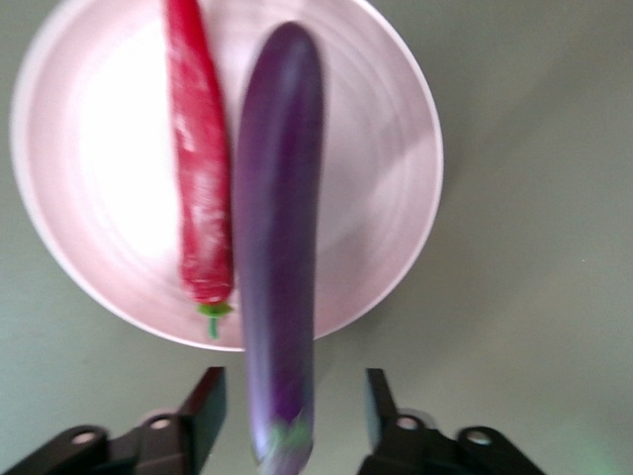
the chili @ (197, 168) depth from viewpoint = 18.1 cm
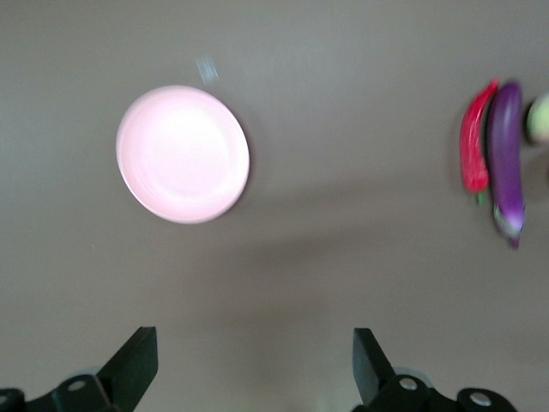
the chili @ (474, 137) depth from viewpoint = 47.7 cm
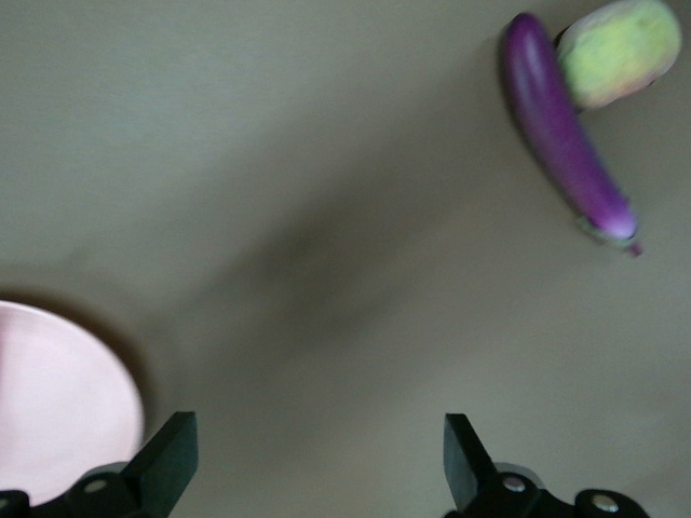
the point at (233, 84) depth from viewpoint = 29.5 cm
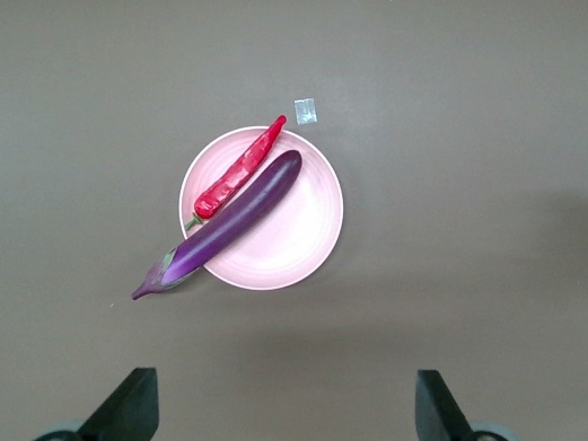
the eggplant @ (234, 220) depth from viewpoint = 50.0 cm
